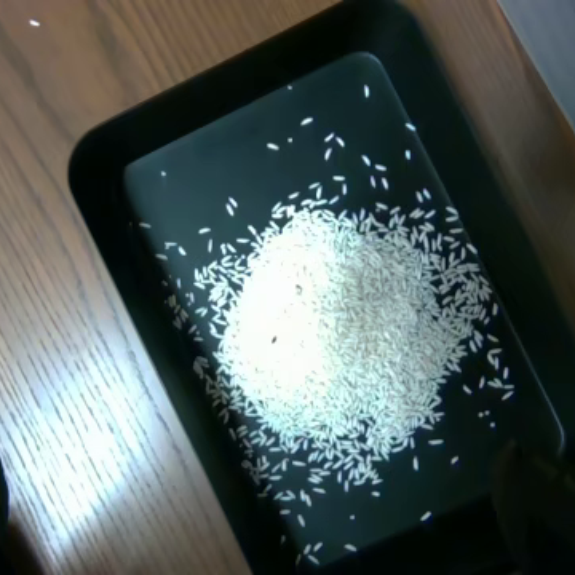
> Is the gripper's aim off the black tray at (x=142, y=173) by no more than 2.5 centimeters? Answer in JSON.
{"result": false}
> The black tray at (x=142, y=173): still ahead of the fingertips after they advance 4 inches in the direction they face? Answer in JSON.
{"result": true}
